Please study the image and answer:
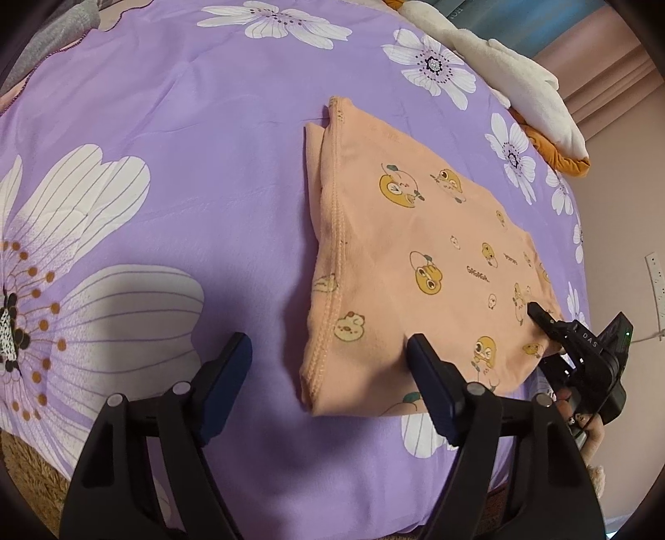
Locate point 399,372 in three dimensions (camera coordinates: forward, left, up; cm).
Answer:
(11.1, -3.1, -4.8)

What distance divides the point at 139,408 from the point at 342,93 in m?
0.287

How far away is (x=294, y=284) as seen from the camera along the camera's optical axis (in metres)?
0.128

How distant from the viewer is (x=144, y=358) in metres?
0.081

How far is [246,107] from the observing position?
0.497 feet

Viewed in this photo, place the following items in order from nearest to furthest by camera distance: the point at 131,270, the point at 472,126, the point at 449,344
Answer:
1. the point at 131,270
2. the point at 449,344
3. the point at 472,126

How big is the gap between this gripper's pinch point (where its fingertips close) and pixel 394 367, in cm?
3.6

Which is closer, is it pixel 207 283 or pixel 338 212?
pixel 207 283

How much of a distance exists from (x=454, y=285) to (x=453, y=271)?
1.1 centimetres

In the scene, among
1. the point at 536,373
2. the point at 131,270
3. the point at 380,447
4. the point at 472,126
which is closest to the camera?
the point at 131,270

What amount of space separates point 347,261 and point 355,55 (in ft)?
1.193

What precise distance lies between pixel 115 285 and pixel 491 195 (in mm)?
357

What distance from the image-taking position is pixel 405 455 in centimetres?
11.8

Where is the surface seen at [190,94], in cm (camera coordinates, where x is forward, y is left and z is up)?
(13.2, 10.5, 13.0)

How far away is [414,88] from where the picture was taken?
32.2cm

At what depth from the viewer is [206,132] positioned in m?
0.131

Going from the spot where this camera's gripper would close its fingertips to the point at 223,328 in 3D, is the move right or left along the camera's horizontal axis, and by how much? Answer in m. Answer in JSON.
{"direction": "left", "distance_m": 0.048}

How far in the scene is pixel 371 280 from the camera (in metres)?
0.117

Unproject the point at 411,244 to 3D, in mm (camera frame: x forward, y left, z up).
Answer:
(152, -48, 16)

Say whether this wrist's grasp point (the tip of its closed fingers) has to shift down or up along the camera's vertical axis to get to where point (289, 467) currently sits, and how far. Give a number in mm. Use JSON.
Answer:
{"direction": "down", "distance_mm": 57}

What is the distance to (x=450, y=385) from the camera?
2.98 inches

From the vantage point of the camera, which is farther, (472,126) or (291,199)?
(472,126)

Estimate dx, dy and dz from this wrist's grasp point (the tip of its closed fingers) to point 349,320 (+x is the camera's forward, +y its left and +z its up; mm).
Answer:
(-23, -7, 14)

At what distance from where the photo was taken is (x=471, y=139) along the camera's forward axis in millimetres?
353

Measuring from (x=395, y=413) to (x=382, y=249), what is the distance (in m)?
0.088

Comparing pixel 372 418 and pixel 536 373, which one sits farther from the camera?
pixel 536 373

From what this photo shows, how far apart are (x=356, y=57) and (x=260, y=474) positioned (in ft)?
1.502
